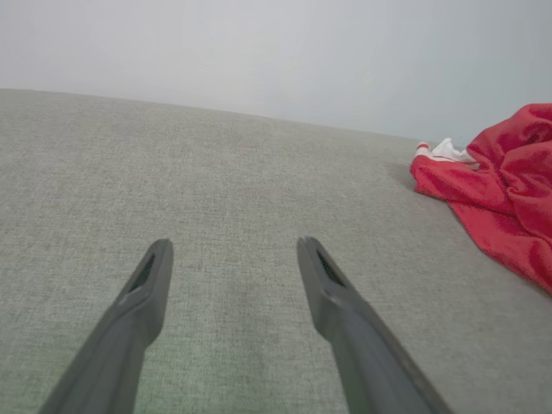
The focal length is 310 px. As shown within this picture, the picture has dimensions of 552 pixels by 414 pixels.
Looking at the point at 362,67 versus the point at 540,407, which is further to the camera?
the point at 362,67

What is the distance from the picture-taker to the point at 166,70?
47.6 centimetres

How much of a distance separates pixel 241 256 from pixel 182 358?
6.5 cm

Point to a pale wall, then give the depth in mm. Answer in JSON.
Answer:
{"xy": [212, 37], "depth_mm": 455}

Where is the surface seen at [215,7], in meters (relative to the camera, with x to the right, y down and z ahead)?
(-0.086, -0.285, 0.432)

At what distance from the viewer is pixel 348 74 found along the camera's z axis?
1.713ft

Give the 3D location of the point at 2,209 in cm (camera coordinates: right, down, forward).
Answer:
(-17.1, 0.2, 17.5)

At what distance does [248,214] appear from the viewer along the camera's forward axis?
21.5 cm

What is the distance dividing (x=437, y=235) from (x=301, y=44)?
1.211 feet

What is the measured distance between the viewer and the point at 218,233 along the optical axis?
196mm

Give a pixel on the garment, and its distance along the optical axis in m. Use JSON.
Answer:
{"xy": [551, 203], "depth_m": 0.230}

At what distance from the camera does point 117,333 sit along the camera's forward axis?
0.213 feet

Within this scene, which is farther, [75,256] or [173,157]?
[173,157]

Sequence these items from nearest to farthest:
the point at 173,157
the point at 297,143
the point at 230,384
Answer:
the point at 230,384 → the point at 173,157 → the point at 297,143

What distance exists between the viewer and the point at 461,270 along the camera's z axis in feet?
0.722

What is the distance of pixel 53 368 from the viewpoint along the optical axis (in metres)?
0.122

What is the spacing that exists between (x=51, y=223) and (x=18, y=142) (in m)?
0.115

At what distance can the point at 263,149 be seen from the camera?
29.3 centimetres

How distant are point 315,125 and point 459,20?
332 mm
